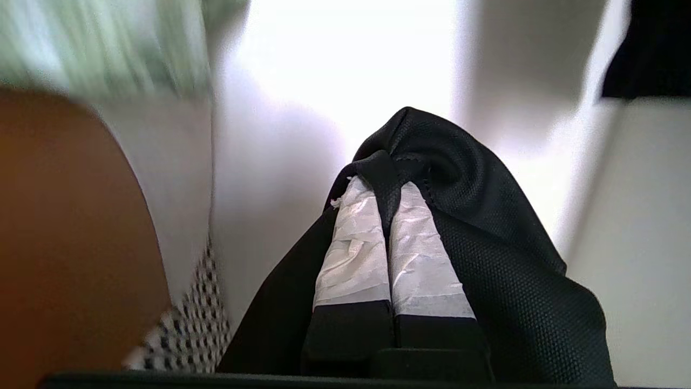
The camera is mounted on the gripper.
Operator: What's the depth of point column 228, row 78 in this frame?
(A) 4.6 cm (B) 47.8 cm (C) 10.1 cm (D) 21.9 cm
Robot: (B) 47.8 cm
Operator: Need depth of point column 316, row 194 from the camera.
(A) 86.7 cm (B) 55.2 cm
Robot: (B) 55.2 cm
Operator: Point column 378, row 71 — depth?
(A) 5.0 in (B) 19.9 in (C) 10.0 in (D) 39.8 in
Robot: (B) 19.9 in
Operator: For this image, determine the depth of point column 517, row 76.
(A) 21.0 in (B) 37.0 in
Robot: (A) 21.0 in
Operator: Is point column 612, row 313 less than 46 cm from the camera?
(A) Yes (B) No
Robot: (B) No
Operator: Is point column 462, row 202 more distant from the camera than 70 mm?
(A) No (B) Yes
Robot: (B) Yes
